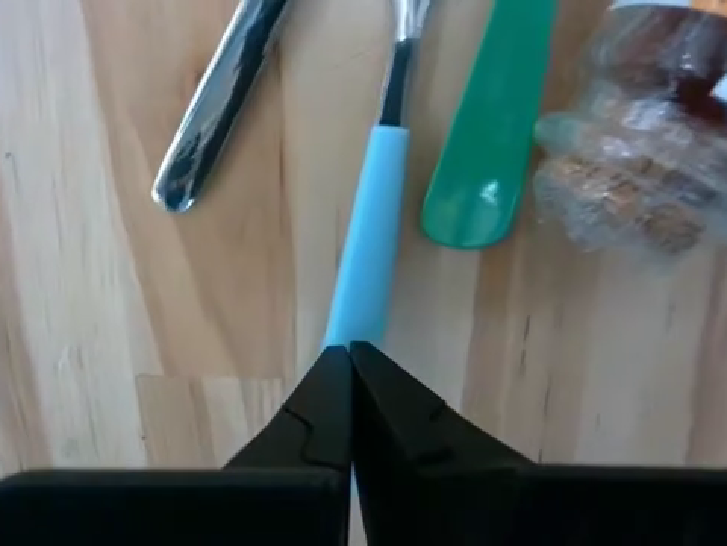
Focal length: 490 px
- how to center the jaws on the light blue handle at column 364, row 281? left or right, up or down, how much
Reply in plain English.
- In its own frame, the gripper should go toward the light blue handle by 0.4 centimetres to the right and 1.7 centimetres up.
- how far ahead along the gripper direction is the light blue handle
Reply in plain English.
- In the gripper's forward direction, the gap from the tips to the light blue handle measures 0.6 centimetres.
